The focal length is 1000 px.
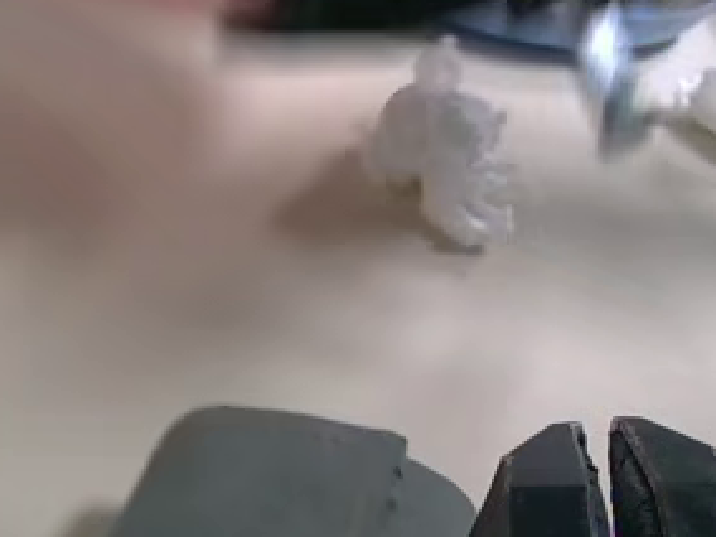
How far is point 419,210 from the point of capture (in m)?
0.324

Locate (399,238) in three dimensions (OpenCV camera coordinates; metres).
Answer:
(0.014, -0.009, 0.313)

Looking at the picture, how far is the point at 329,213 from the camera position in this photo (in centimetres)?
32.1

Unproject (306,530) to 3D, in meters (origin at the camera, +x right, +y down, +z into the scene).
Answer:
(-0.009, 0.045, 0.171)

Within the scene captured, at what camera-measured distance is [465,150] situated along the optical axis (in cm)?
30.5

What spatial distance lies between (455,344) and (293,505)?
0.111 meters

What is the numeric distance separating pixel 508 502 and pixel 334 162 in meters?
0.275

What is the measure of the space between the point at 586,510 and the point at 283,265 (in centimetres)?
22.9

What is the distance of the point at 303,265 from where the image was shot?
0.298 m

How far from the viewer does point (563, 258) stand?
0.312 metres

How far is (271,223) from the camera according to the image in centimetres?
31.4

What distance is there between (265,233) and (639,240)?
121mm

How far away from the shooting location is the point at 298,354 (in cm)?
26.9

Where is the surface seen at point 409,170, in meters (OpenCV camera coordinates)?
(0.017, -0.030, 0.318)

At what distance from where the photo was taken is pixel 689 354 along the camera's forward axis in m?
0.280

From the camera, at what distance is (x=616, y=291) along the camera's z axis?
0.990 feet
